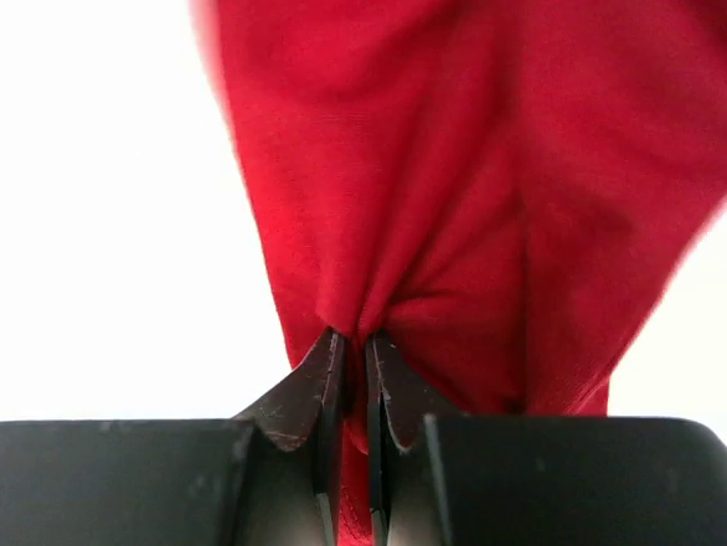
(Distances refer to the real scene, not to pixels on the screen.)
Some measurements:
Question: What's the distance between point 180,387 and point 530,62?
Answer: around 156 mm

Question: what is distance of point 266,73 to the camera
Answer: around 139 mm

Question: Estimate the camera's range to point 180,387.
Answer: around 178 mm

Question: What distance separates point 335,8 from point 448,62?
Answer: around 34 mm

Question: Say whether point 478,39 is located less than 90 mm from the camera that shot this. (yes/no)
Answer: no

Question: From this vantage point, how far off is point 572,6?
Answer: around 123 mm

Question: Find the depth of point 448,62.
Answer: around 132 mm

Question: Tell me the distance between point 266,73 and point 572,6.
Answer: around 83 mm

